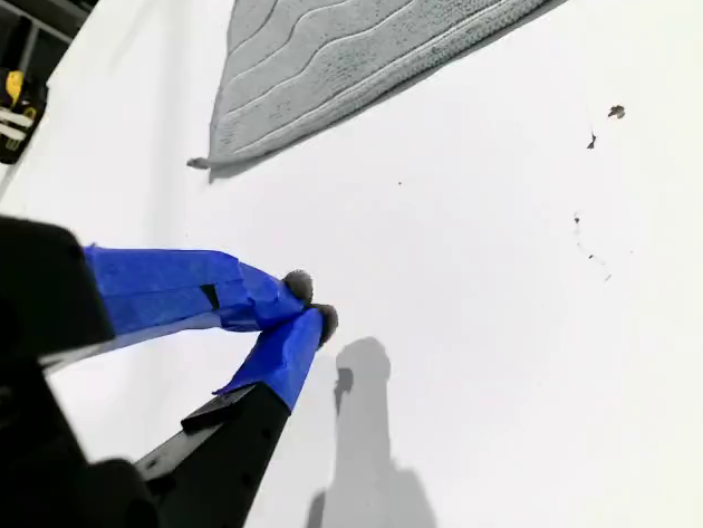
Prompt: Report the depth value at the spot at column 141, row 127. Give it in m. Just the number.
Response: 0.349

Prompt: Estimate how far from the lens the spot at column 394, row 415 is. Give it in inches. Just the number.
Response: 5.6

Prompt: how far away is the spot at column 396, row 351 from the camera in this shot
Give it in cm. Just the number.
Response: 14.9

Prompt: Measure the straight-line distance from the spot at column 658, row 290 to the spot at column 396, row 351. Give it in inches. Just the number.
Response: 2.7

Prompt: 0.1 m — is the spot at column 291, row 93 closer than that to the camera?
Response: No.

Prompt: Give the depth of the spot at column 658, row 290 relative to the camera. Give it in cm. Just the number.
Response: 10.6

